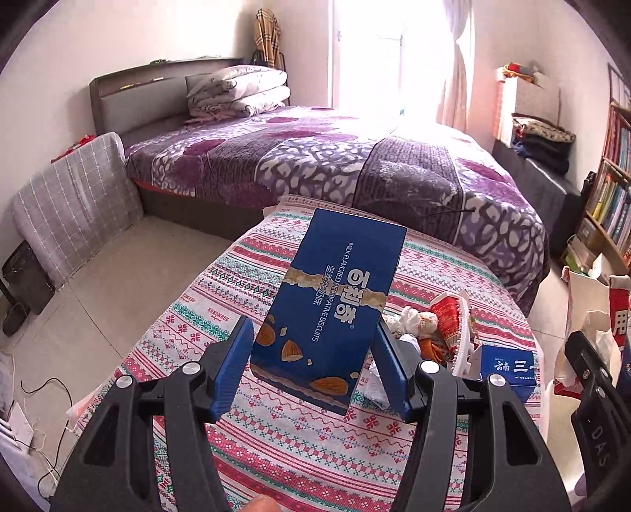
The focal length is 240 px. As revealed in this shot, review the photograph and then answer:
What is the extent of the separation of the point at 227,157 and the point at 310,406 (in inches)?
27.50

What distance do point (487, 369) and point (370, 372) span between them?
6.10 inches

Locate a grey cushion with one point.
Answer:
(75, 197)

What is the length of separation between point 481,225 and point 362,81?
2343mm

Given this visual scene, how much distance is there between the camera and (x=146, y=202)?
100.4 cm

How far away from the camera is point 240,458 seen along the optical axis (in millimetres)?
185

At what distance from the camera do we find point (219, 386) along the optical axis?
67mm

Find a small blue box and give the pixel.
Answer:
(509,368)

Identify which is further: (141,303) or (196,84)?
(196,84)

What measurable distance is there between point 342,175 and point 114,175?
1.063m

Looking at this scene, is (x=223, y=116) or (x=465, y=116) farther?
(x=465, y=116)

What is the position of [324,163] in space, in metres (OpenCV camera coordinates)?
(0.035, -0.247, 0.582)

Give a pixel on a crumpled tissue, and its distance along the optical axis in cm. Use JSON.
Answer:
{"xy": [410, 319], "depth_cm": 28.3}

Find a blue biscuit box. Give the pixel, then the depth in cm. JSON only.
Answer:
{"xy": [335, 299], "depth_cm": 11.3}

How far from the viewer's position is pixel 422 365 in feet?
0.235

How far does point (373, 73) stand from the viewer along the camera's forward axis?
6.136 ft

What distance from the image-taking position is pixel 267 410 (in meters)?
0.233

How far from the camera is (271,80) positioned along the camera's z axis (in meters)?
1.418

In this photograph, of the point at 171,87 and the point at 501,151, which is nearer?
the point at 171,87

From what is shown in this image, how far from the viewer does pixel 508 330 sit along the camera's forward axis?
290 millimetres

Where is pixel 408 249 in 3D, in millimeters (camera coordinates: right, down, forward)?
(186, -23, 438)
